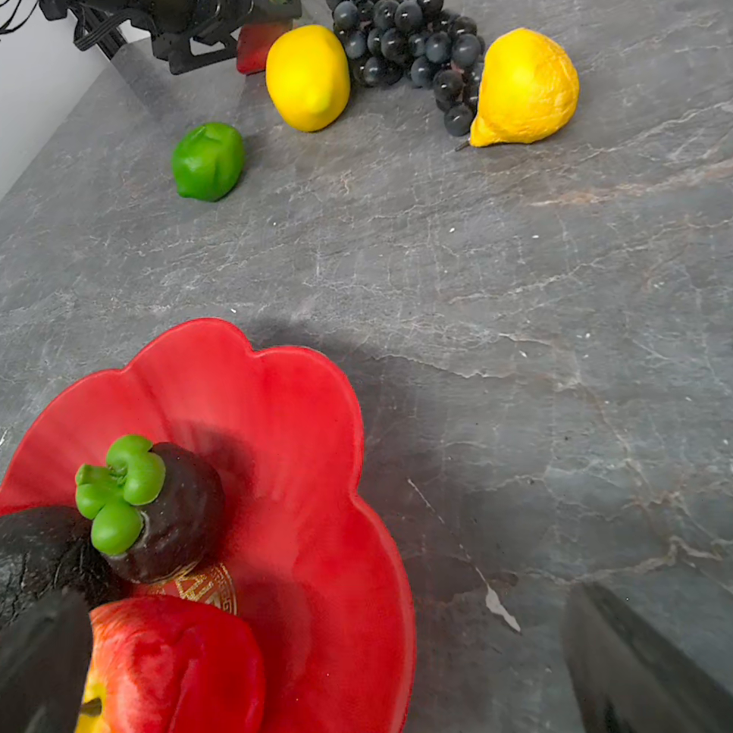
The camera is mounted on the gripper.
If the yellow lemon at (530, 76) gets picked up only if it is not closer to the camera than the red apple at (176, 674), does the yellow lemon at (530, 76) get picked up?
Yes.

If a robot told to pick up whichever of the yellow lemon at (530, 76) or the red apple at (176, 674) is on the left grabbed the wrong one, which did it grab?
The yellow lemon.

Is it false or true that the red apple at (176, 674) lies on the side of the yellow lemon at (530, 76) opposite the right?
True.

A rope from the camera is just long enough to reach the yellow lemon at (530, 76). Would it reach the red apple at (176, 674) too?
Yes.

